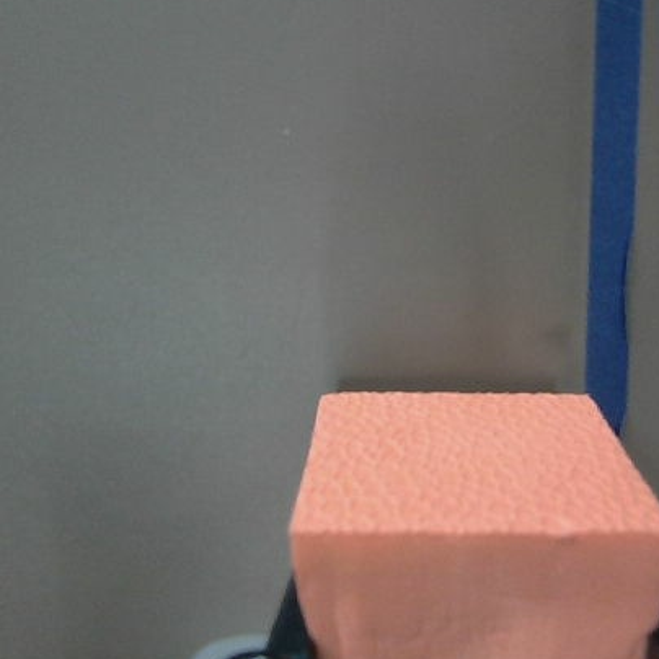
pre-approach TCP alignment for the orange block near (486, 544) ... 0.0 cm to the right / 2.8 cm up.
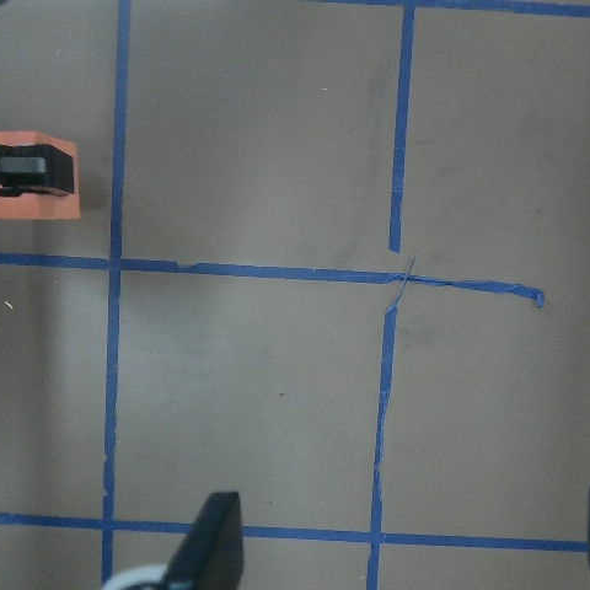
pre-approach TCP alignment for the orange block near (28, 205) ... 24.3 cm to the left / 9.6 cm up.
